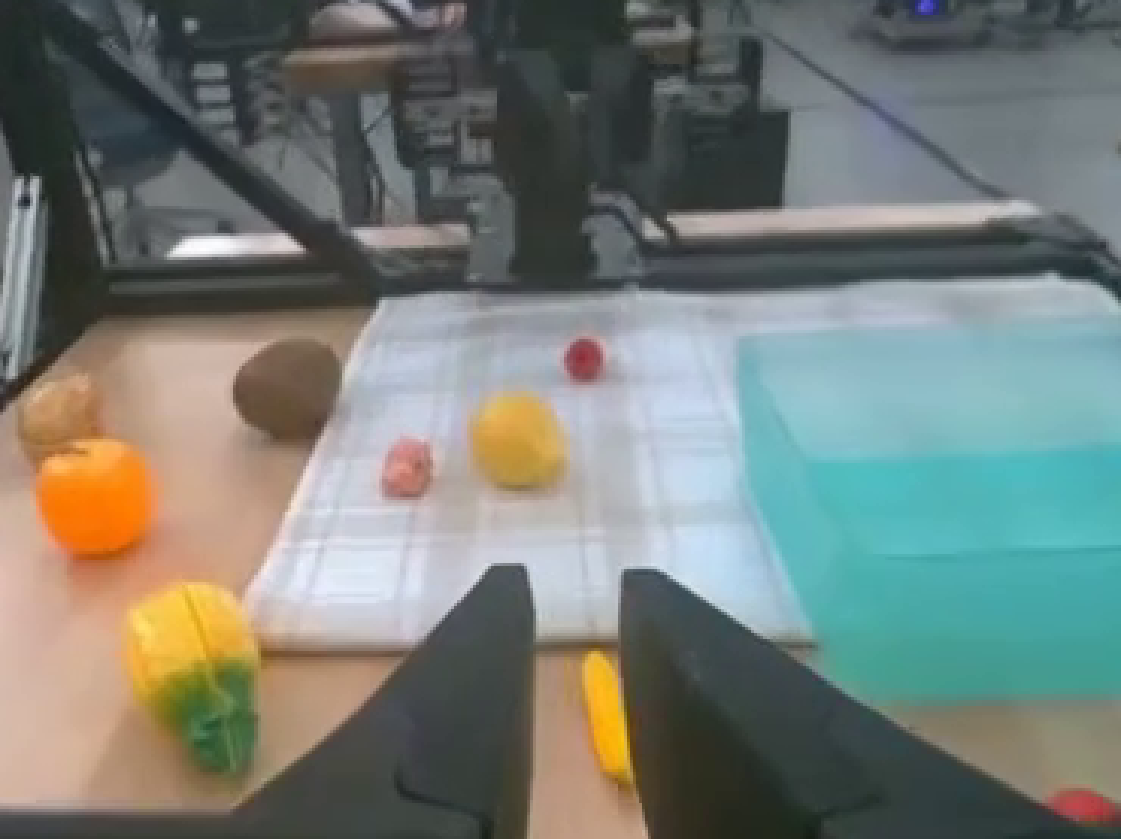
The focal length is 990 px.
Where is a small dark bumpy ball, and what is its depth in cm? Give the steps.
Position in the image: (286, 383)
Opposite edges: (234, 390), (337, 390)
Apparent size = 337 - 234 = 103 px
True size ≈ 5.7 cm
Depth = focal length · true size / apparent size = 990 · 5.7 / 103 = 54.8 cm
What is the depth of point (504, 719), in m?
0.072
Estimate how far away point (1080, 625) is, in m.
0.321
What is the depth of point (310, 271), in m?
0.743
